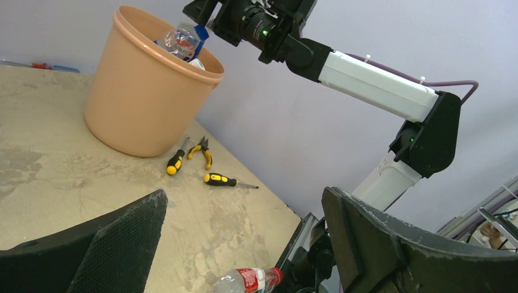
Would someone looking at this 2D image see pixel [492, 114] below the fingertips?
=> No.
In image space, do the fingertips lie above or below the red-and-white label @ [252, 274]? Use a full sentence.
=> In the picture, the fingertips are above the red-and-white label @ [252, 274].
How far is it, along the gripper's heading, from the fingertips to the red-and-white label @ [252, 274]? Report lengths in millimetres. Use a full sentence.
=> The gripper's remaining advance to be level with the red-and-white label @ [252, 274] is 52 mm.
